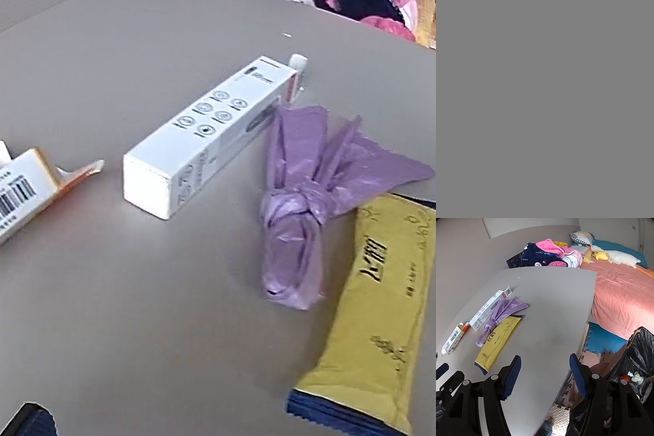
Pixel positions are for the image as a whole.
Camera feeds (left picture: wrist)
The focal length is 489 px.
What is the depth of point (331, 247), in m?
0.233
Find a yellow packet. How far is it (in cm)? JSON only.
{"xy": [373, 318], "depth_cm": 18.1}
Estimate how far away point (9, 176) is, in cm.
17.2
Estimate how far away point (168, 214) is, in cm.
22.3
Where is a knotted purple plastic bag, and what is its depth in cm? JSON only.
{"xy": [302, 208], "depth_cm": 22.1}
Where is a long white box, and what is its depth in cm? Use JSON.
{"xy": [207, 137], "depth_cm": 22.8}
